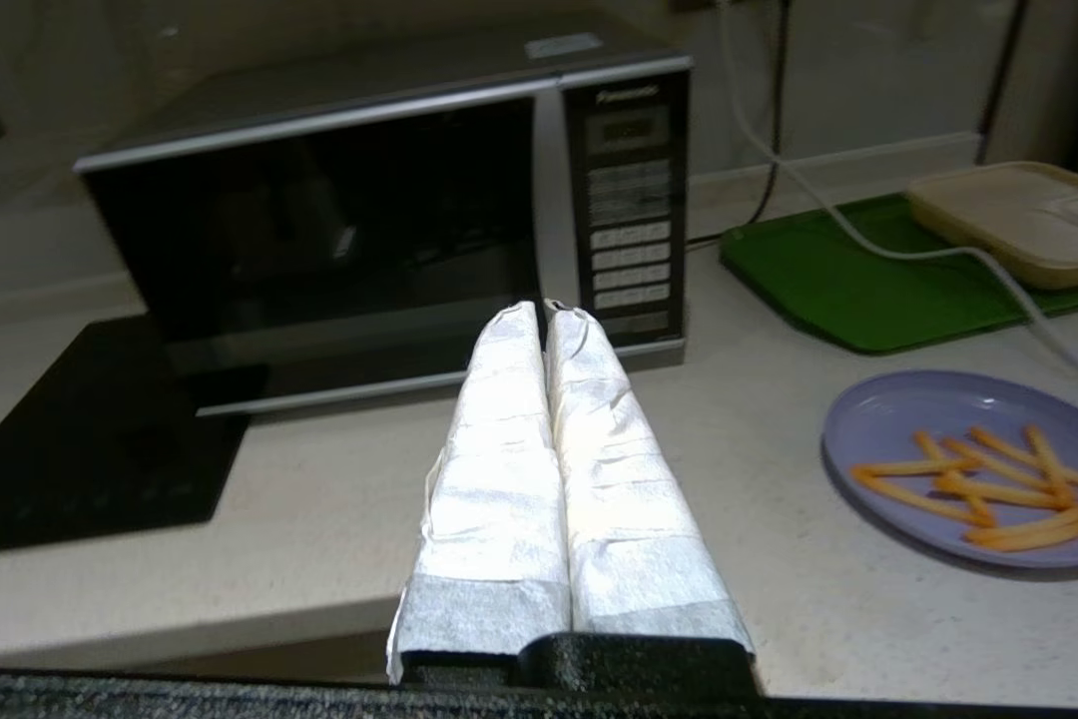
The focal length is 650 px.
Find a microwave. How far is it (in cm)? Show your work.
Location: (367, 193)
Edge pixels: (119, 251), (685, 177)
Span in the image = sqrt((685 - 119)**2 + (251 - 177)**2) = 571 px
Actual span ~ 45.9 cm
Distance from the camera = focal length * actual span / span in the image = 650 * 45.9 / 571 = 52.3 cm
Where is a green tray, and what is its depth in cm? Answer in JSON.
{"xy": [881, 306], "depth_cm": 64.9}
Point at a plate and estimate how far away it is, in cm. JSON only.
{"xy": [899, 402], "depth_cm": 52.7}
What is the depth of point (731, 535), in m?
0.46
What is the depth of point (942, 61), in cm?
83.9
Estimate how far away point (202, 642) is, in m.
0.47
